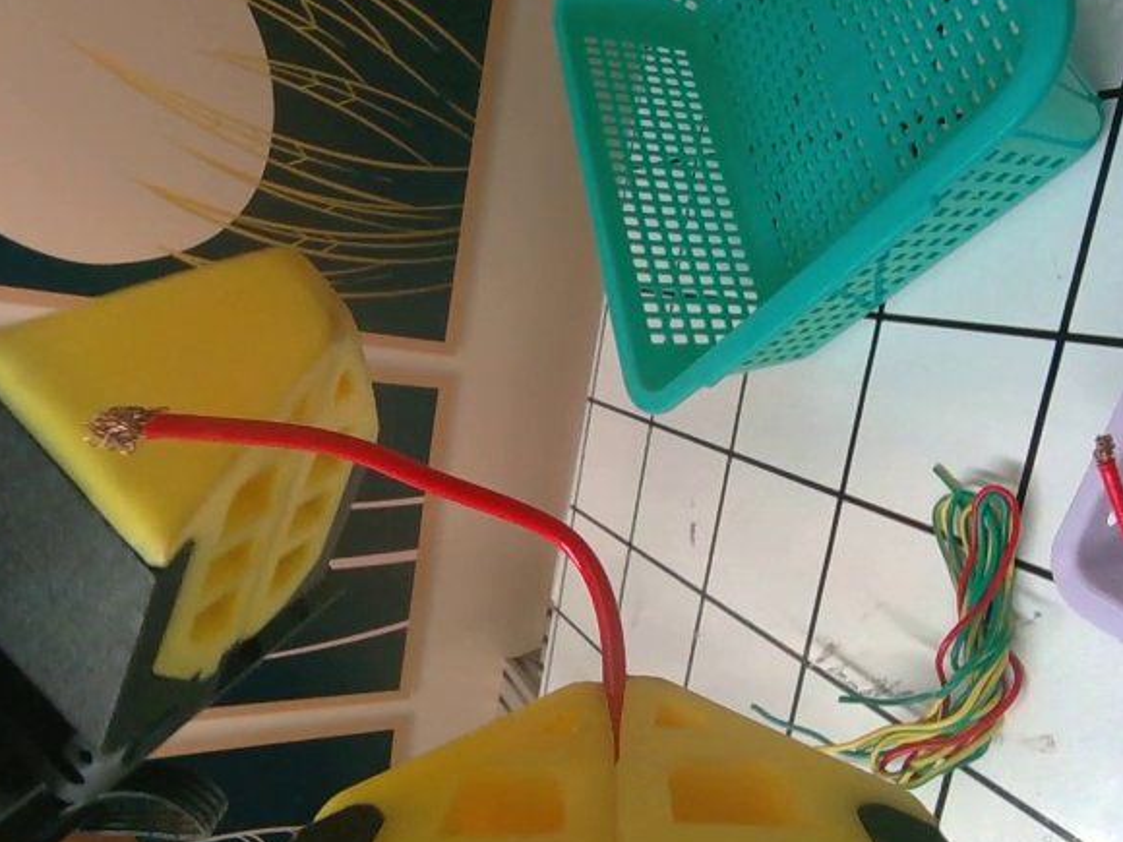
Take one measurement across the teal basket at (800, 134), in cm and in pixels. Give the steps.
Real size ≈ 26.6 cm
Opposite edges: (590, 195), (1095, 96)
Size in pixels = √((1095 - 590)² + (195 - 96)²) = 515 px
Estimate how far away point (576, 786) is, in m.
0.067
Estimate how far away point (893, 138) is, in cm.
40.4
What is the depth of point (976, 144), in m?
0.247
